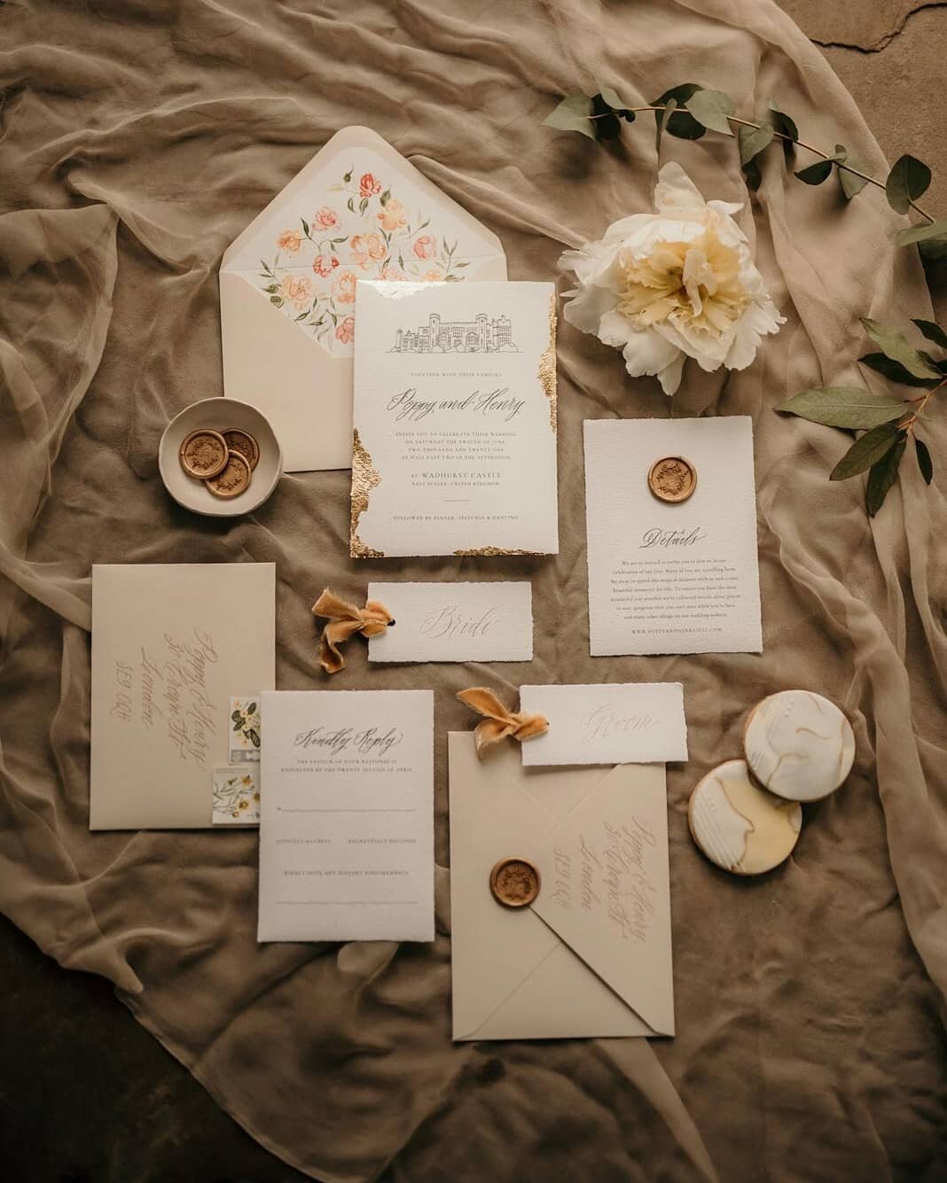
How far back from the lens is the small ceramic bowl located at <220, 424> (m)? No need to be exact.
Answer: 0.68 metres.
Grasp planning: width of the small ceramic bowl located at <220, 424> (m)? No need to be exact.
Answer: 0.08 metres.
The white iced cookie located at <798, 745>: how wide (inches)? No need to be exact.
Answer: 3 inches.
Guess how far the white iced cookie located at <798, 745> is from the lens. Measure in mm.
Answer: 648 millimetres.
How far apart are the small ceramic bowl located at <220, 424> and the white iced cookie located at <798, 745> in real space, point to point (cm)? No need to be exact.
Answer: 40 centimetres.
